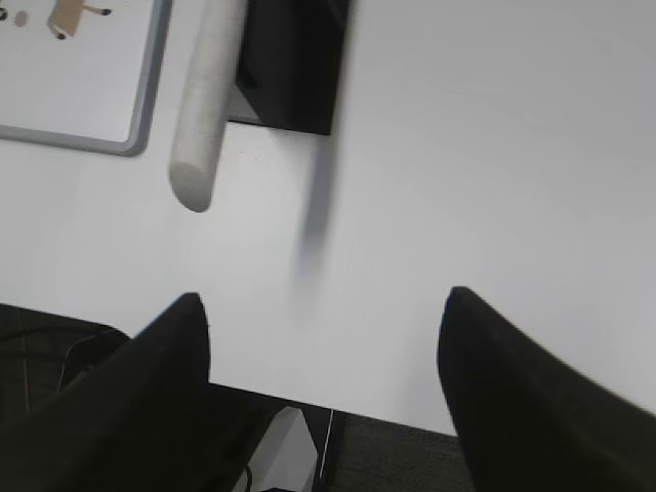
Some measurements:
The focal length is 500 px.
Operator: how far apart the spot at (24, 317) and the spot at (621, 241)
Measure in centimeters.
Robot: 117.0
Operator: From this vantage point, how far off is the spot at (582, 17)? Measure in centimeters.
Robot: 35.6
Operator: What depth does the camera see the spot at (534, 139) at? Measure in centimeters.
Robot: 35.1
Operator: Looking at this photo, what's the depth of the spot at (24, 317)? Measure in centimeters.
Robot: 110.7
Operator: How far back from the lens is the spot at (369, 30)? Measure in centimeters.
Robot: 36.7
